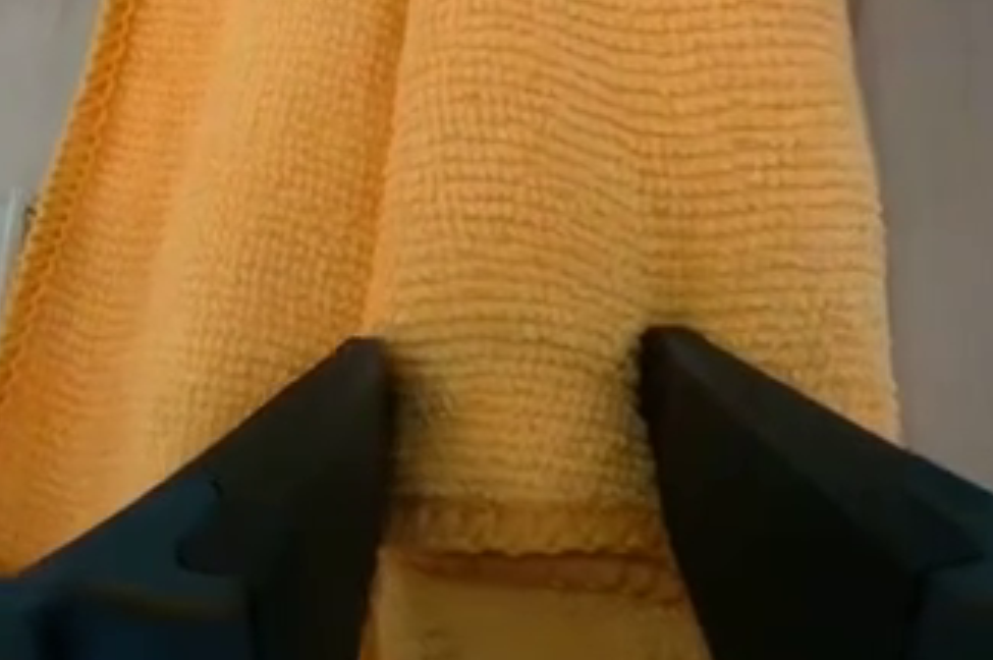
**To head to the roll, should the orange cloth seen at [209, 108] move down or up in the image?**
down

**In the camera image, which side of the orange cloth seen at [209, 108] is the hand on: right or left?**
right

**left or right: which way does the orange cloth seen at [209, 108] go to reach the roll?**
right

**With a forward move of 1 centimeter, do the fingertips end up beyond where they'd be level with the orange cloth seen at [209, 108]? Reply YES or NO.**
NO

